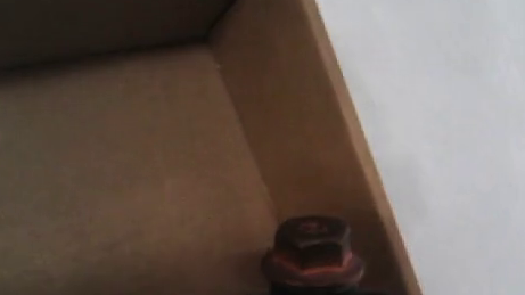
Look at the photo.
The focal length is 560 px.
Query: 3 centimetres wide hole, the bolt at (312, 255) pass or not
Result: yes
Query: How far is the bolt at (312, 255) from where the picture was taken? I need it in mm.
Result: 101 millimetres.
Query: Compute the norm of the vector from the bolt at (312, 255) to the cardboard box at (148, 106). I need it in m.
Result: 0.087 metres
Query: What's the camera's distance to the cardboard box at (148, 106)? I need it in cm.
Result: Looks like 16.5 centimetres.
